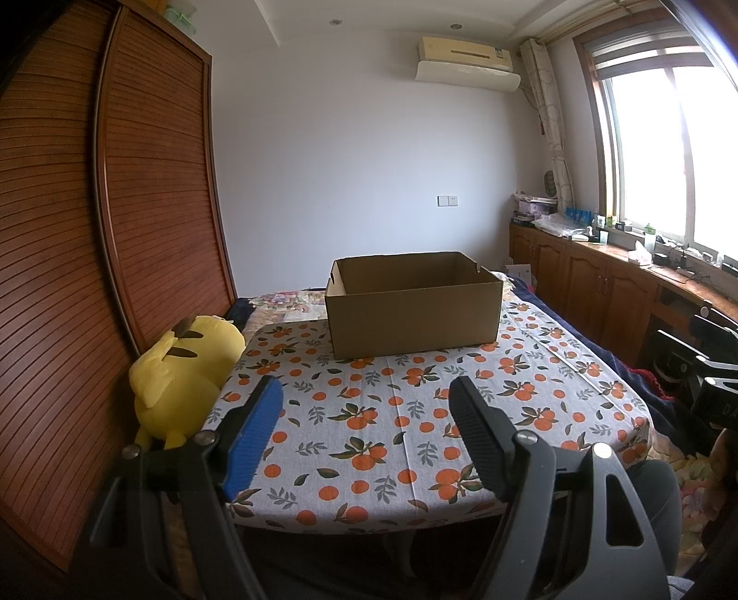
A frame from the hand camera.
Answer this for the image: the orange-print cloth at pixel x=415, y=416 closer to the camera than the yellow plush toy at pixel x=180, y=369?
yes
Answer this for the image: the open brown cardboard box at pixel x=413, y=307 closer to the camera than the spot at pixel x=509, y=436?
no
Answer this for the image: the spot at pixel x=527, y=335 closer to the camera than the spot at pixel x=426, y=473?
no
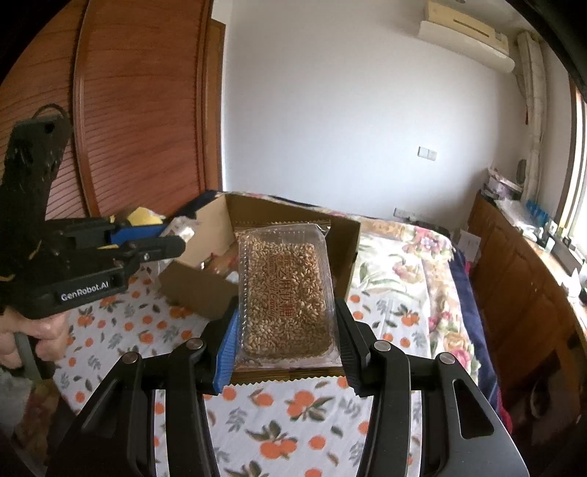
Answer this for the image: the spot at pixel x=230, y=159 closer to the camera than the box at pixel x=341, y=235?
no
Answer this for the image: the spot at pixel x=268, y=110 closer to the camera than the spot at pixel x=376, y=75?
no
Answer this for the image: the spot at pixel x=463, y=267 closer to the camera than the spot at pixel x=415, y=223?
yes
